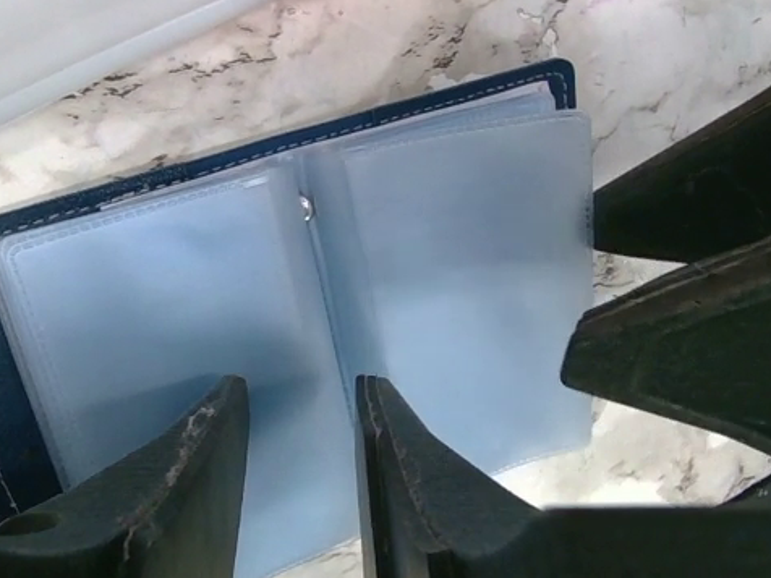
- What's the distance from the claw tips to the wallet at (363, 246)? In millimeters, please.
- 35 mm
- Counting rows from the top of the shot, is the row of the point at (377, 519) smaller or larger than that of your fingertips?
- larger
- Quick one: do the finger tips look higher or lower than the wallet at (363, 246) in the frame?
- lower
